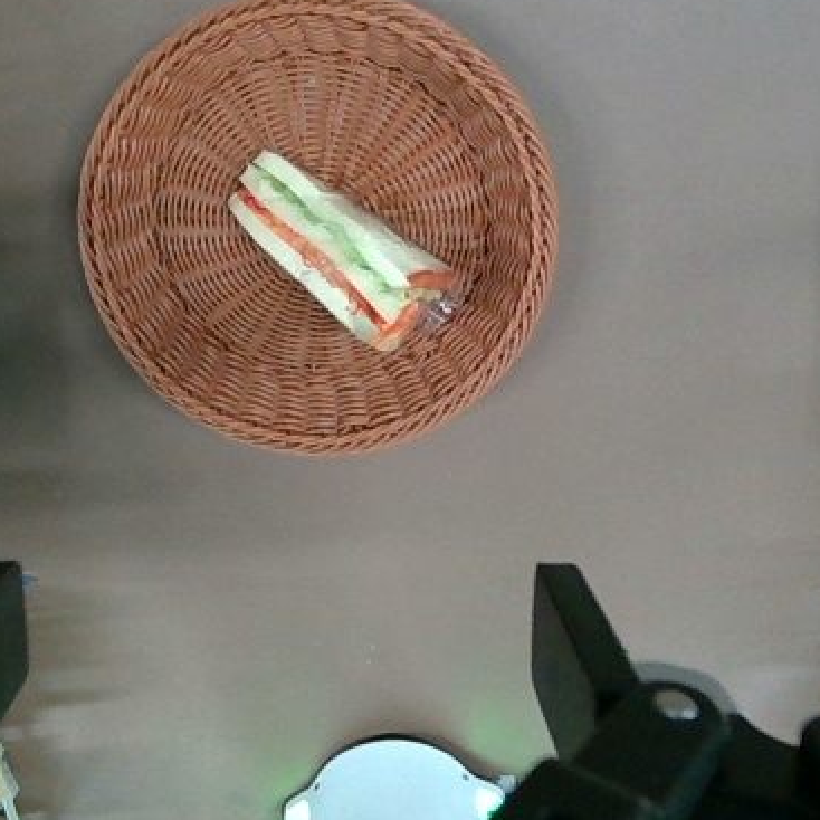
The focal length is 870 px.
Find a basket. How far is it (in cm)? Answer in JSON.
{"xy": [347, 81], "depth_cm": 54.0}
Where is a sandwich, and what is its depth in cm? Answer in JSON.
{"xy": [376, 282], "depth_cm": 47.8}
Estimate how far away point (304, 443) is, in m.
0.576
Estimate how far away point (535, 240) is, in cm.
52.4
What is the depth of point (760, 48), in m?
0.539
